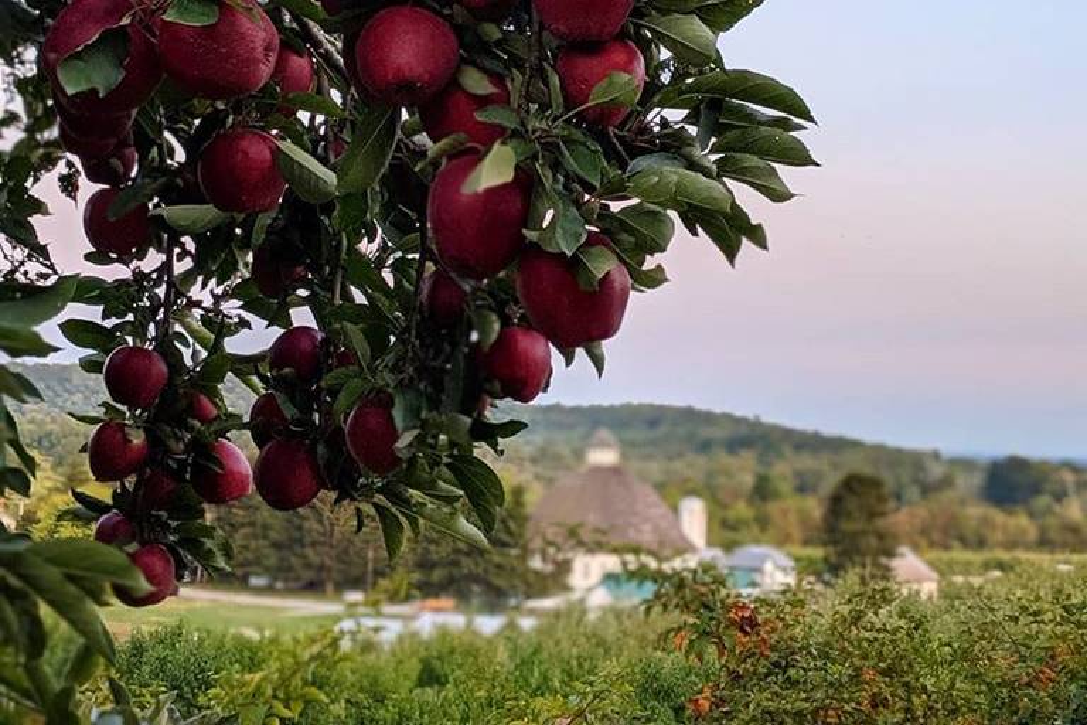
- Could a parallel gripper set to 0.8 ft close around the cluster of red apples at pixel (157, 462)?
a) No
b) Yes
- b
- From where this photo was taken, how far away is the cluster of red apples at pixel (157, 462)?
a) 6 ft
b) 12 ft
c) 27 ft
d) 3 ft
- a
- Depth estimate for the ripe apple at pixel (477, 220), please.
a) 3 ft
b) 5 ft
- b
